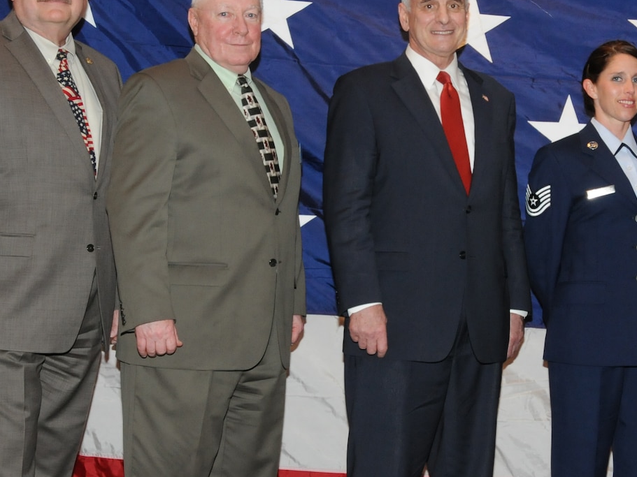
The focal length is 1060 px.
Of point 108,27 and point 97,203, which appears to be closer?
point 97,203

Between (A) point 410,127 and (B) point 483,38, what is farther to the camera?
(B) point 483,38

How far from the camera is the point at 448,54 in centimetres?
307

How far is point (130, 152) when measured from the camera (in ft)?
9.64

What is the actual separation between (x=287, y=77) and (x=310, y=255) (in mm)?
615

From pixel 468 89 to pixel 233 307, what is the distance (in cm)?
94

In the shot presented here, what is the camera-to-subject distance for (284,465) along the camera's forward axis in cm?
365

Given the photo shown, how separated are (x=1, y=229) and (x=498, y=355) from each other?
1.40 metres

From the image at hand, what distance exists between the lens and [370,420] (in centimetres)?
295

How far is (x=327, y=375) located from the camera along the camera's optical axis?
365 centimetres

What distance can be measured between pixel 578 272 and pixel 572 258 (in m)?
0.05

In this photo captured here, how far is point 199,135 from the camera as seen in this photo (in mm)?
2949

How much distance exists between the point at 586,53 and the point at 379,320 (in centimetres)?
138

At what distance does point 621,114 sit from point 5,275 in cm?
179

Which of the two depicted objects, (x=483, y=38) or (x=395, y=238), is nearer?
(x=395, y=238)

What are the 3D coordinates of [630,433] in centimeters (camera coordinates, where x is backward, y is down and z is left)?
(-304, 57, -91)

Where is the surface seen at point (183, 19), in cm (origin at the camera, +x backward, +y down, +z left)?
(-367, -74, 45)

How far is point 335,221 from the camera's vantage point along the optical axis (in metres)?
2.93

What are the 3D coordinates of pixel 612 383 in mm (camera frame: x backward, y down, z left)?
(-3019, 425, -853)

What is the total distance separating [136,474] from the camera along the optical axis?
2.95m

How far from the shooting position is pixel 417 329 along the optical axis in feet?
9.50
